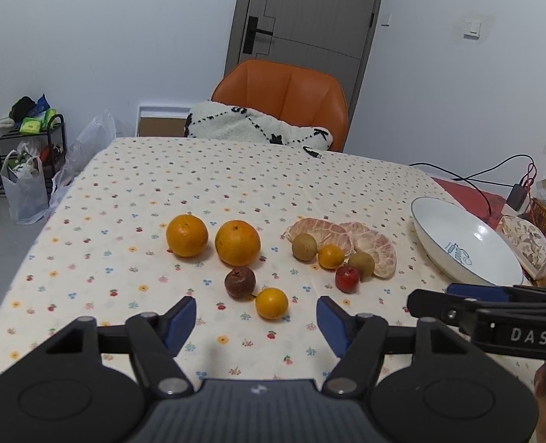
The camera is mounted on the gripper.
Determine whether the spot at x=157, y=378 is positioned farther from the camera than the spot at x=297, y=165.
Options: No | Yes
No

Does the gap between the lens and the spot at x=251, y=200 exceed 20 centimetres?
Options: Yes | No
Yes

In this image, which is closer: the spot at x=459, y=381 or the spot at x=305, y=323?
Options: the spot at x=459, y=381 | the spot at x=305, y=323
the spot at x=459, y=381

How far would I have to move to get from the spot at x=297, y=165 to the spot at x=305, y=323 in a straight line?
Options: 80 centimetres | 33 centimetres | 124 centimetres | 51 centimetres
33 centimetres

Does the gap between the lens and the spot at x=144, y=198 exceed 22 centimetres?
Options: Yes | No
Yes

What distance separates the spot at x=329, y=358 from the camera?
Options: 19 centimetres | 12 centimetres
19 centimetres

